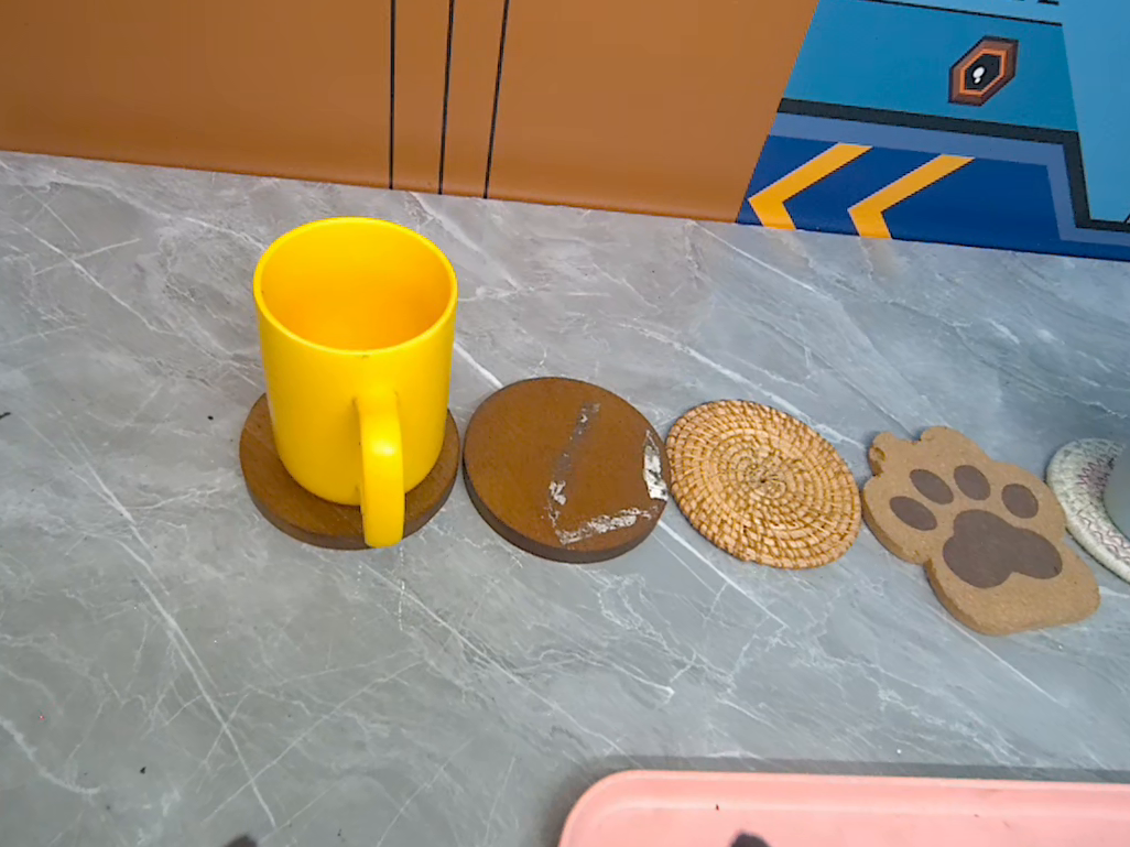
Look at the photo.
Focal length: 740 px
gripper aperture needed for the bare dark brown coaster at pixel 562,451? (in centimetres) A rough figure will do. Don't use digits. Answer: ten centimetres
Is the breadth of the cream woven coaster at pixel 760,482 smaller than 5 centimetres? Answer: no
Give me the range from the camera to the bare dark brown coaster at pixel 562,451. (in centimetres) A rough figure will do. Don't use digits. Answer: thirty-nine centimetres
